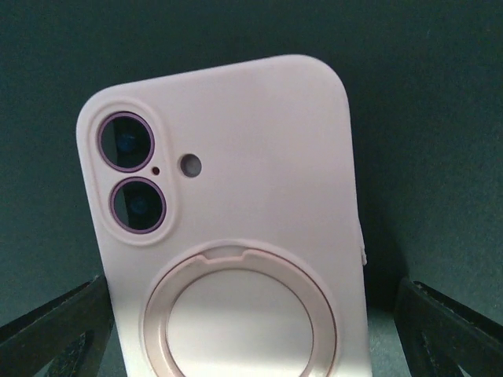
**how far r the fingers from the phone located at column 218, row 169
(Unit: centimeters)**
~4.2 cm

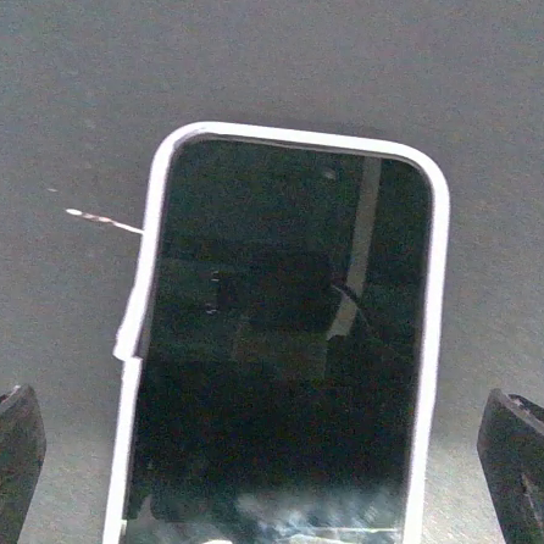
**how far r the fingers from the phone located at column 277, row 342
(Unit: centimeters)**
~3.1 cm

